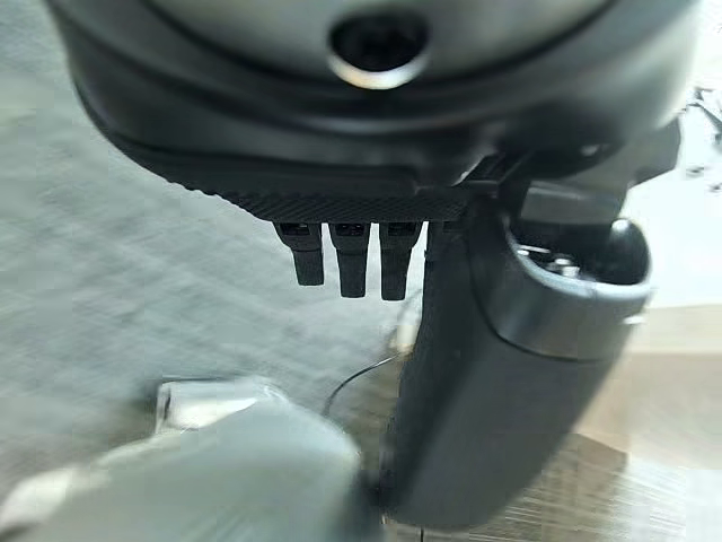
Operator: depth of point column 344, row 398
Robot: 26.4 inches
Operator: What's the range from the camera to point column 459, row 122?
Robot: 1.8 inches
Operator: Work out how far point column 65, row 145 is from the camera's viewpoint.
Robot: 19.2 inches
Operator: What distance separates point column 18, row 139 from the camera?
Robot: 18.2 inches
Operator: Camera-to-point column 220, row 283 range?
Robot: 22.7 inches
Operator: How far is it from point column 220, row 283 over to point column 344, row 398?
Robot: 12.4 inches
